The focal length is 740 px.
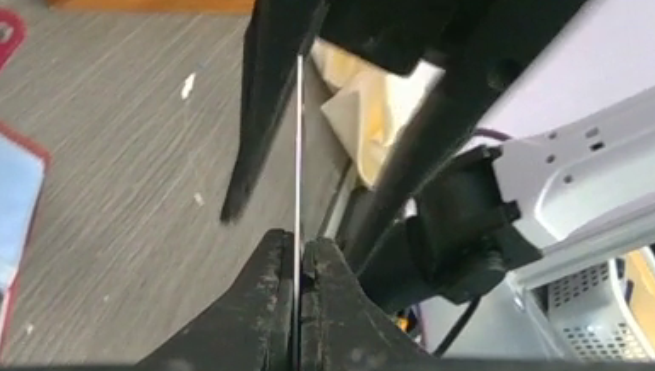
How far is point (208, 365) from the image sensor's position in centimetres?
8.0

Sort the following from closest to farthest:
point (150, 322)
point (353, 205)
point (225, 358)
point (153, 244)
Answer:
point (225, 358), point (150, 322), point (153, 244), point (353, 205)

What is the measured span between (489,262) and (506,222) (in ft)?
0.103

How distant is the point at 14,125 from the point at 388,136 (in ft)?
1.108

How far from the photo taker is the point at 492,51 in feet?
0.651

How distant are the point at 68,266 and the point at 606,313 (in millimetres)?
694

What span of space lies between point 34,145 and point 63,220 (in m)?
0.041

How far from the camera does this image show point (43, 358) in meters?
0.330

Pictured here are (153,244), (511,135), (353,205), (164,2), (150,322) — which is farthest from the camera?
(511,135)

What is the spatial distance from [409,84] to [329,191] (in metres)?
0.122

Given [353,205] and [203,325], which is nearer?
[203,325]

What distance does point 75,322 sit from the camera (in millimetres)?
353

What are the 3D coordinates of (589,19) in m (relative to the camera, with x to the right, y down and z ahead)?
(0.266, -0.169, 0.747)

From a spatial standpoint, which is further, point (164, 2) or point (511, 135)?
point (511, 135)

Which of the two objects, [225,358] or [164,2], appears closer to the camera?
[225,358]

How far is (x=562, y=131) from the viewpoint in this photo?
18.98 inches

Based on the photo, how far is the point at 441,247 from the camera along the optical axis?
49.8 cm

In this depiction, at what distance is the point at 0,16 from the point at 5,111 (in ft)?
0.172

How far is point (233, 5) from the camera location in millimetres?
587

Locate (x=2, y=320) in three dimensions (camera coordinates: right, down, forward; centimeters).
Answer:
(-13.8, 5.7, 31.0)

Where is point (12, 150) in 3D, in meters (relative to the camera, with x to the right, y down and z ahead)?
(-0.152, -0.017, 0.350)

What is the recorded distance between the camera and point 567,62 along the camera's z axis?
30.54 inches

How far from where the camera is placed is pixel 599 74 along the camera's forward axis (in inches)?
30.57
